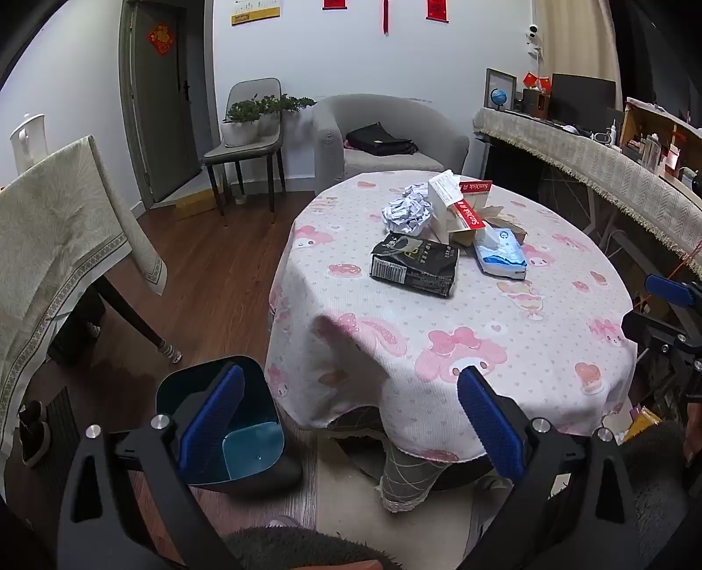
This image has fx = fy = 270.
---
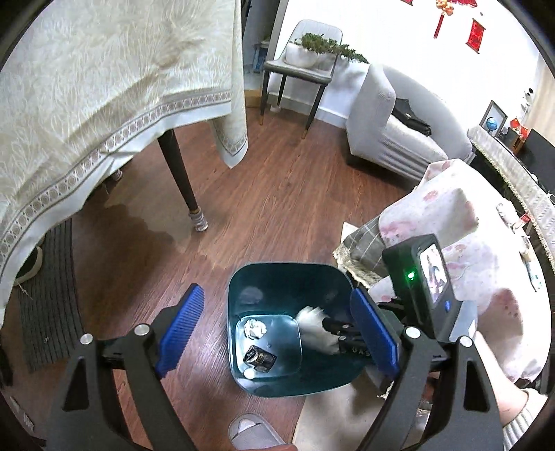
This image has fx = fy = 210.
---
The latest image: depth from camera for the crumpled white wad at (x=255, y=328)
The camera is 51.5 cm from the crumpled white wad at (x=255, y=328).
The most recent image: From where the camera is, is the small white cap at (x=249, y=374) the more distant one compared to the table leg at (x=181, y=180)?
no
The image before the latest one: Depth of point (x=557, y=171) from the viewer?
Estimated at 119.5 cm.
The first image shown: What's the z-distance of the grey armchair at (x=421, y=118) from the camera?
The depth is 119.5 cm.
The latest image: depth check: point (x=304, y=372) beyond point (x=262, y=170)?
no
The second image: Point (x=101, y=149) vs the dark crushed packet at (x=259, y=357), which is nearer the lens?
It's point (x=101, y=149).
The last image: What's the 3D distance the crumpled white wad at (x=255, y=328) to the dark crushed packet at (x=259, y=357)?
About 8.0 cm, straight-line.
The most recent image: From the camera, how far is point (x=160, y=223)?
68.4 cm or so.
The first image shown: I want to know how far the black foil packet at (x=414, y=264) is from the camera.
I'd estimate 21.6 cm.
